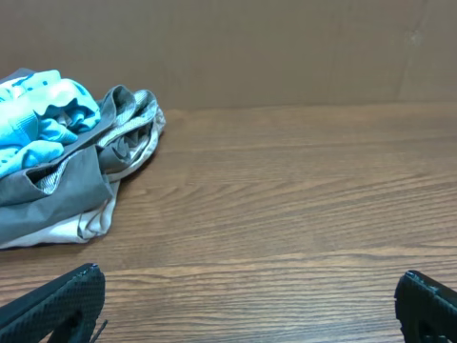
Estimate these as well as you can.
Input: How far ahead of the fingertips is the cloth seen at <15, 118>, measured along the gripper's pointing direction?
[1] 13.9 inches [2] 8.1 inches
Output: 2
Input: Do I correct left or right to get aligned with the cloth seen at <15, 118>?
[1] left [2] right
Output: 1
